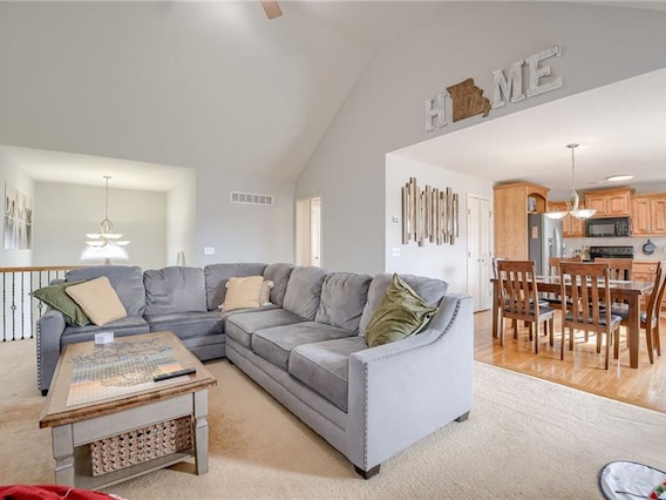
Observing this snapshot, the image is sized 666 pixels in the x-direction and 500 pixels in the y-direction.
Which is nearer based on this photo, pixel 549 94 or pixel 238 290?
pixel 549 94

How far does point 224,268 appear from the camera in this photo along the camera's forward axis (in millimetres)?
4137

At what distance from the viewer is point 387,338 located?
2064mm

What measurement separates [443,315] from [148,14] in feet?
14.1

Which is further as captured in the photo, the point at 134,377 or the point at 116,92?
the point at 116,92

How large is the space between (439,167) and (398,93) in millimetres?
1442

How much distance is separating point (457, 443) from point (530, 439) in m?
0.45

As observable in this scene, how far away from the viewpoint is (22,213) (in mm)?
5831

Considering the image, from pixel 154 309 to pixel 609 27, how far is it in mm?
4791

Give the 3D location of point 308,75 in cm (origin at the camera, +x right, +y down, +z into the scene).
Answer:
(-34, -251, 492)

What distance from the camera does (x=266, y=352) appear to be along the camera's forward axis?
2603 millimetres

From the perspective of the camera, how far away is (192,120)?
505cm

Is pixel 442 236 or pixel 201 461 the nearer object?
pixel 201 461

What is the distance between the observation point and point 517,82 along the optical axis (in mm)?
3180

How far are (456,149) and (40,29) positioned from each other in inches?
190

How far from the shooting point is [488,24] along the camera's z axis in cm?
342

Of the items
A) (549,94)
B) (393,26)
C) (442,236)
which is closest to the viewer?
(549,94)

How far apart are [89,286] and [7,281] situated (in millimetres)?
2416

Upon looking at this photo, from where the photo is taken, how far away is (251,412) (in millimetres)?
2403

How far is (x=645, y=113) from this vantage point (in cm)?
316

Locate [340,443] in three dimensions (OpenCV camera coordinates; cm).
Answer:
(4, 104, 183)

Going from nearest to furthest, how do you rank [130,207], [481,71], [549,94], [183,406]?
1. [183,406]
2. [549,94]
3. [481,71]
4. [130,207]

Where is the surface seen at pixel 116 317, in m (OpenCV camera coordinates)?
(-2.01, 0.63, 3.20)
